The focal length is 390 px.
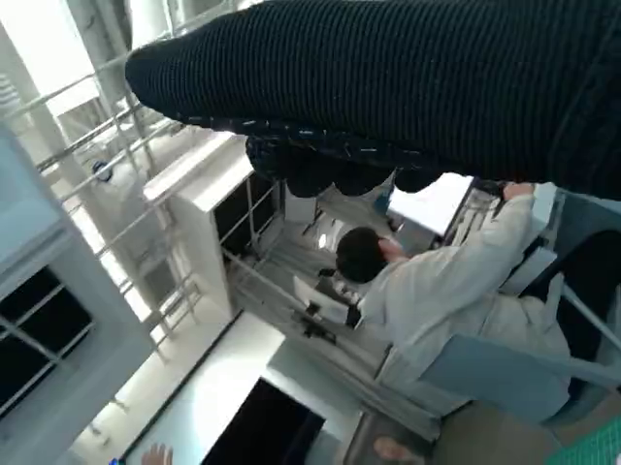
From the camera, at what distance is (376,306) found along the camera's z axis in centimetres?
121.3

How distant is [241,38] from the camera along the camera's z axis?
76 millimetres

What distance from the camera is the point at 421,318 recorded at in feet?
3.603

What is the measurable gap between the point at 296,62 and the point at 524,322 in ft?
3.898

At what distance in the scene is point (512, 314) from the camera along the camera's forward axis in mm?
1075

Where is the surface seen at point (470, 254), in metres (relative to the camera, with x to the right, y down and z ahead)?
(0.424, 0.061, 1.029)

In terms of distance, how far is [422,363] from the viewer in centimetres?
112.2

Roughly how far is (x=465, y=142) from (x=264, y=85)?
0.039 m

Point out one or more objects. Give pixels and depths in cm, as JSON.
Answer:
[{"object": "seated person", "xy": [437, 292], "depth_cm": 106.9}]

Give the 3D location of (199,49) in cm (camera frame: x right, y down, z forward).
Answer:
(-2.3, -3.7, 8.0)

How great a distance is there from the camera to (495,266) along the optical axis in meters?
1.003

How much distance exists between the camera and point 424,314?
1092mm

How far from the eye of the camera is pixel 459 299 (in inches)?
40.96

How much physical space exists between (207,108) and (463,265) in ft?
3.439
